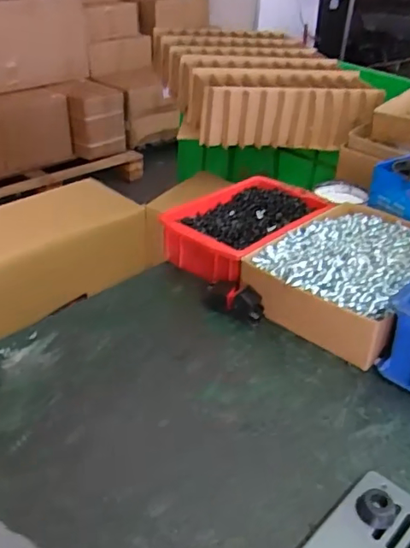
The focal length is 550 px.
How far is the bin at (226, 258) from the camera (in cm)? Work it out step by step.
Opposite edges: (166, 259), (321, 199)
Actual span ~ 20.7 cm
Span in the image = sqrt((321 - 166)**2 + (259 - 199)**2) = 166 px
Depth = focal length * actual span / span in the image = 550 * 20.7 / 166 = 68.6 cm
